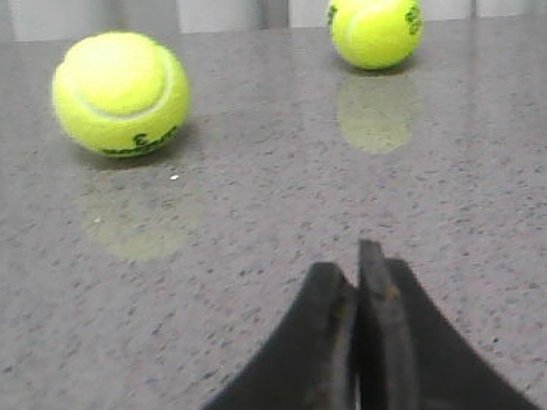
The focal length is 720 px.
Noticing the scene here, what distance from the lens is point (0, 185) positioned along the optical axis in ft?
1.296

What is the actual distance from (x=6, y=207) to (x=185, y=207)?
0.291 feet

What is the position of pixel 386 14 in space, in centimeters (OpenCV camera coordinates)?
(7.5, -12.7, 47.1)

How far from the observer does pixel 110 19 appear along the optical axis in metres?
0.640

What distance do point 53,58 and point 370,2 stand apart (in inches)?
10.69

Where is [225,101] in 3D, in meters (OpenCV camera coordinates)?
(-0.031, -0.068, 0.477)

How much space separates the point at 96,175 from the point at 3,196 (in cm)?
4.5

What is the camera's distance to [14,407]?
24.7 centimetres

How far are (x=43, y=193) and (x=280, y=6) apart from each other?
320 mm

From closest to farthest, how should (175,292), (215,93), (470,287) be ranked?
(470,287), (175,292), (215,93)

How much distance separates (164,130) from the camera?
391 millimetres

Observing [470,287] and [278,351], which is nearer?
[278,351]

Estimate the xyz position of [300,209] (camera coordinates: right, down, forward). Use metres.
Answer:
(0.013, 0.002, 0.341)

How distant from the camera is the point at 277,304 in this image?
0.280 m

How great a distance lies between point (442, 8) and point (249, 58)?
0.624 feet

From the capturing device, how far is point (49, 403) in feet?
0.812

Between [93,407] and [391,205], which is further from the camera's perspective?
[391,205]

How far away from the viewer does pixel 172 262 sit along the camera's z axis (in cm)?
31.4

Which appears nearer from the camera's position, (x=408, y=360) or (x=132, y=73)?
(x=408, y=360)

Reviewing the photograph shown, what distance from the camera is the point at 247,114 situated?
1.494ft

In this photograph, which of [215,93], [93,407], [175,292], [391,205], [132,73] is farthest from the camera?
[215,93]

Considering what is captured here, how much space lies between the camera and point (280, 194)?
1.170 feet

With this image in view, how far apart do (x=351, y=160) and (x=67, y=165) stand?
0.509ft
